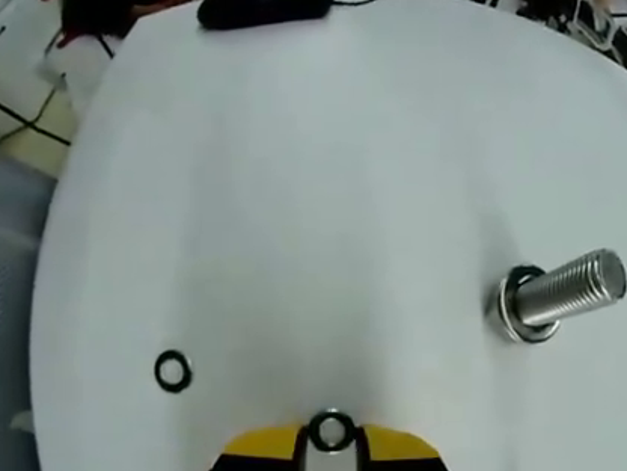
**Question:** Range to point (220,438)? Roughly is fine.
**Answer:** Seen from the camera, point (220,438) lies at a depth of 11 centimetres.

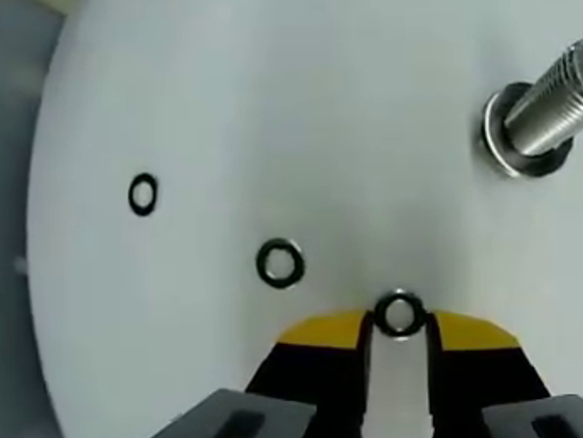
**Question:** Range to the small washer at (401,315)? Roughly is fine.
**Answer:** Seen from the camera, the small washer at (401,315) lies at a depth of 12 centimetres.

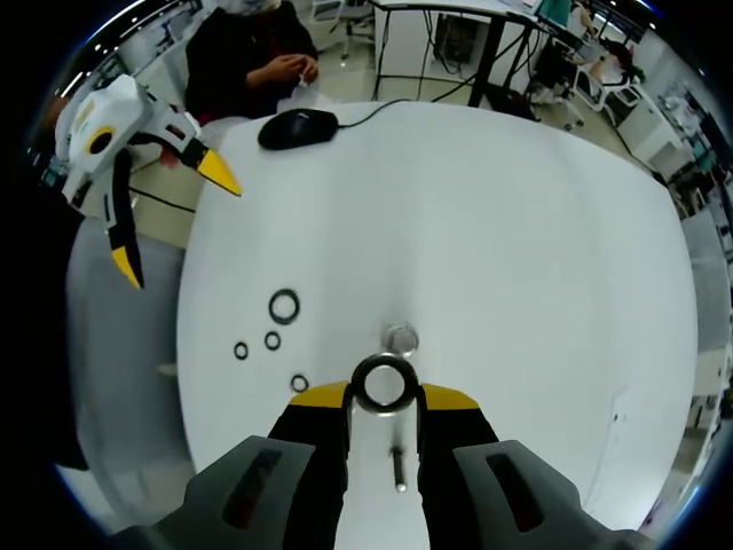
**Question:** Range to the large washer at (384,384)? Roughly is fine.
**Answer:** Seen from the camera, the large washer at (384,384) lies at a depth of 21 centimetres.

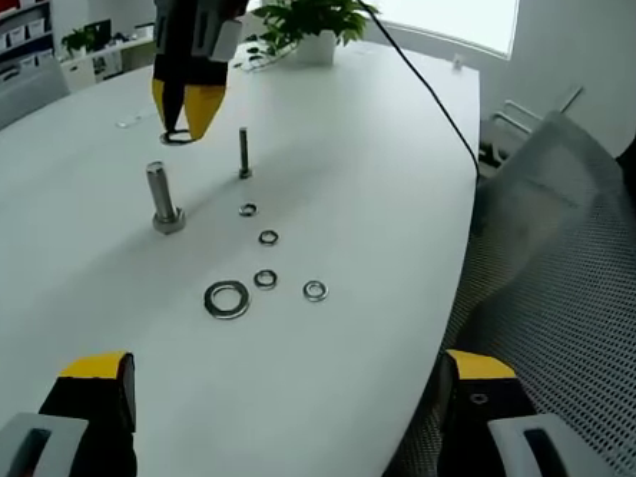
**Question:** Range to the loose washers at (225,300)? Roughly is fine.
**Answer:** Seen from the camera, the loose washers at (225,300) lies at a depth of 22 centimetres.

